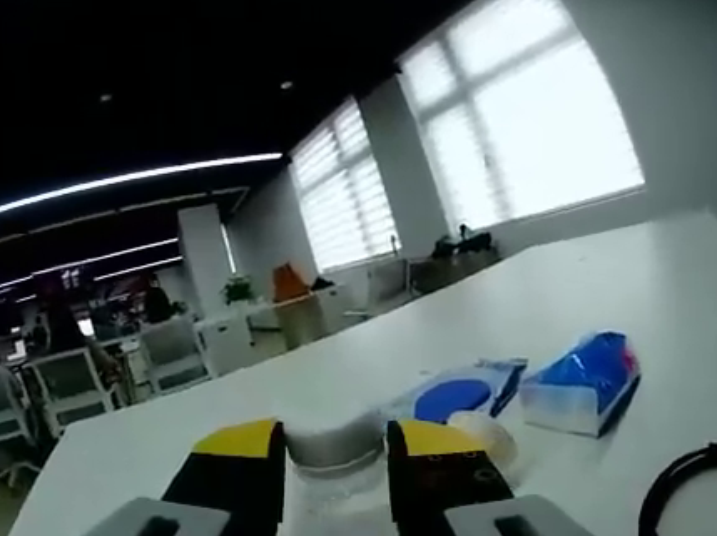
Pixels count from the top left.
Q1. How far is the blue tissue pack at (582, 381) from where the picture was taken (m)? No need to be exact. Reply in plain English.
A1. I'd say 0.3m.

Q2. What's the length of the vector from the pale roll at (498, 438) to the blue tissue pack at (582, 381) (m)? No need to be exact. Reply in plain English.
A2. About 0.1m apart.

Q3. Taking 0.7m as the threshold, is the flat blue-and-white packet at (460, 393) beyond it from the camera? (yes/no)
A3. no

